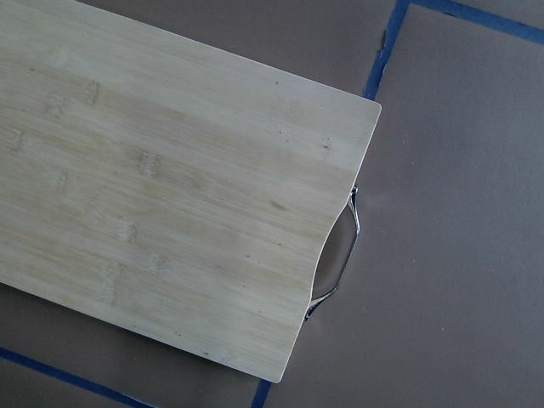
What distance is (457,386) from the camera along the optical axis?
0.33m

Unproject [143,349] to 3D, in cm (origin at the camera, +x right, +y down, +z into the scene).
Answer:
(-11.3, 12.8, 34.1)

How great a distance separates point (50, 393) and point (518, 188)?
17.22 inches

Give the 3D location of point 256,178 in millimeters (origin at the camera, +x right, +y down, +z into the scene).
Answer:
(-13, -19, 309)

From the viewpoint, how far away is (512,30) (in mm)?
299

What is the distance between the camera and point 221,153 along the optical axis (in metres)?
0.31

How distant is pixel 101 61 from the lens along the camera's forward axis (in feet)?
1.02

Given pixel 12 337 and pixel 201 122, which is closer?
pixel 201 122

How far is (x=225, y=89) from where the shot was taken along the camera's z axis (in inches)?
12.06

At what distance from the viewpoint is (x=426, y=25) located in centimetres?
30.3

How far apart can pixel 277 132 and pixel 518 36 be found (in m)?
0.20

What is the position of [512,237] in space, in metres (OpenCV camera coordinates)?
(0.191, 0.028, 0.314)

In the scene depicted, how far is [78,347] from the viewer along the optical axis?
34.6cm

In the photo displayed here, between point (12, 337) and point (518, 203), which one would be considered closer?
point (518, 203)

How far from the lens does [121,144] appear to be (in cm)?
31.3

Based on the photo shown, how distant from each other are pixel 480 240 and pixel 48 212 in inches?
13.87

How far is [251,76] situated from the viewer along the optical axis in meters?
0.30

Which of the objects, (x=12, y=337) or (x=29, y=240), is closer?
(x=29, y=240)

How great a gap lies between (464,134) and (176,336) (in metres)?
0.28

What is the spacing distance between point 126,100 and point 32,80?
0.08m

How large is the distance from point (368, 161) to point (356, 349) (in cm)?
15.8
